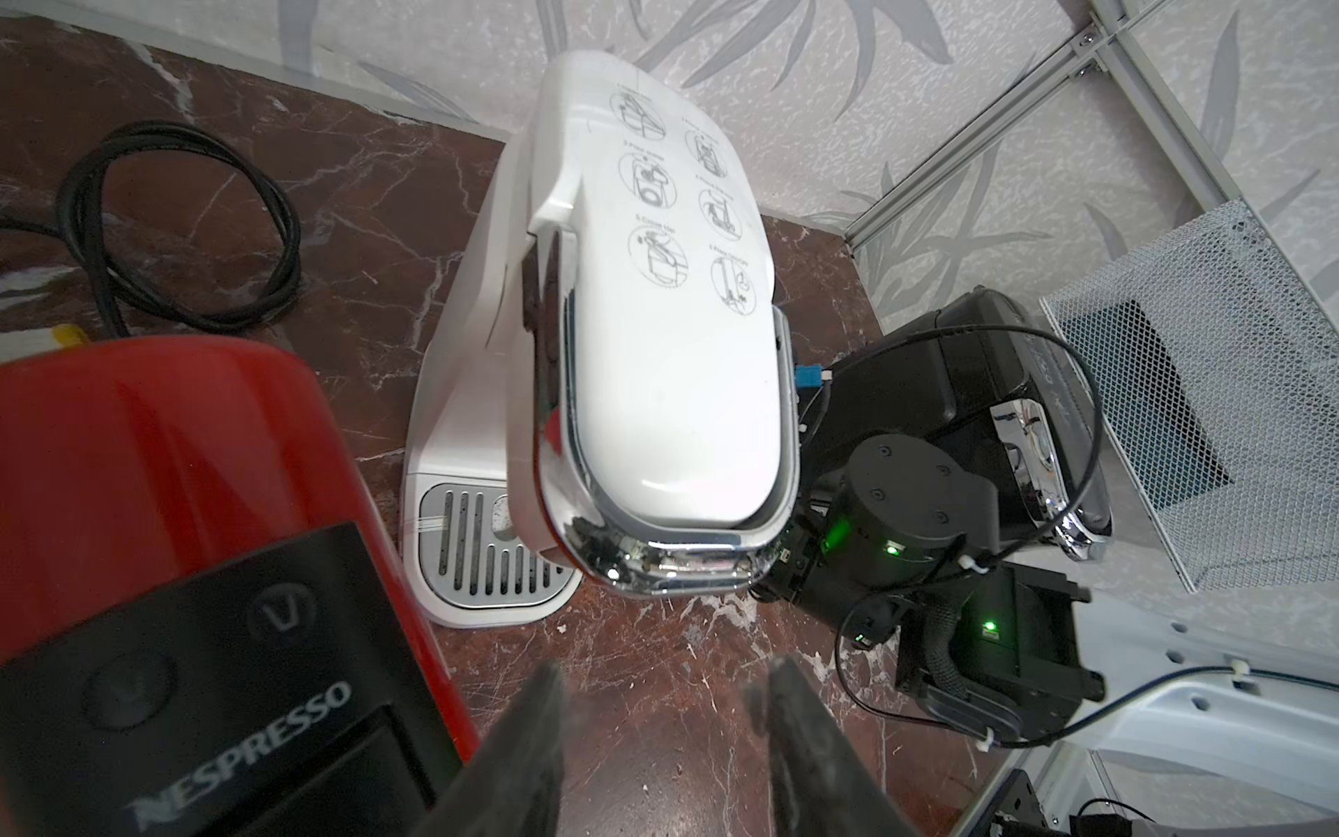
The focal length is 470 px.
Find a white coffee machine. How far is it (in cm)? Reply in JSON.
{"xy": [602, 451], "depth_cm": 13.2}
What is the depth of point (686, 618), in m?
0.383
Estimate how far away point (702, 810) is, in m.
0.335
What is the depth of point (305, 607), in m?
0.103
